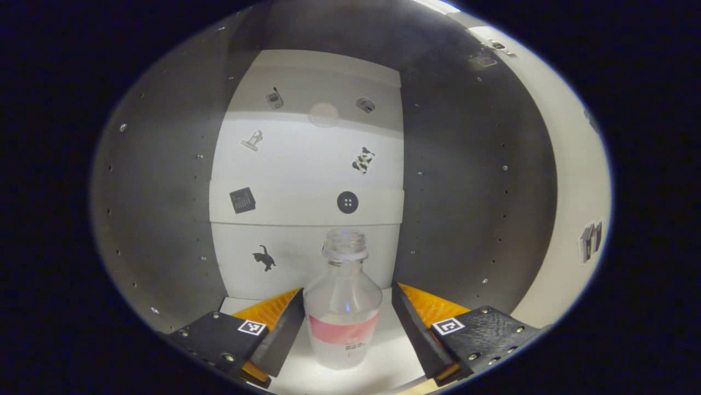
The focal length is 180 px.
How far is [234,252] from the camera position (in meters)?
0.249

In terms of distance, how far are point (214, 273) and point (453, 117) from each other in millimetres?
513

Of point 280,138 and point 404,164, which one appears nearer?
point 280,138

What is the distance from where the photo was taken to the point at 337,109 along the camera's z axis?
12.08 inches

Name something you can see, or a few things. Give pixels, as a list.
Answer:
- white cabinet floor (296, 373)
- clear plastic bottle (343, 307)

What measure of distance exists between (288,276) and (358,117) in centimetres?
38.0

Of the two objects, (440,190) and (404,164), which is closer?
(440,190)

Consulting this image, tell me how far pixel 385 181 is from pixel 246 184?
0.261 meters

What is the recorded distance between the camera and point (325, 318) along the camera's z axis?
0.100 m

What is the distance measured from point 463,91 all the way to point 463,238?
10.57 inches

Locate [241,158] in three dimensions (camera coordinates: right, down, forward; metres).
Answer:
(-0.184, -0.079, 0.249)

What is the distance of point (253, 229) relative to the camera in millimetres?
261

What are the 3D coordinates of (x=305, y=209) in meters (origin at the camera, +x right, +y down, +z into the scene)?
(-0.076, 0.019, 0.291)

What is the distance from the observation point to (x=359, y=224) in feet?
1.067

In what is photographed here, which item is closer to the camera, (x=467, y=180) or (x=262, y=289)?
(x=467, y=180)

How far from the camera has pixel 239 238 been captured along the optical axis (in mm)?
252

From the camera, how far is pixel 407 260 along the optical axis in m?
0.327

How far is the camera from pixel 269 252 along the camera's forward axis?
0.891ft
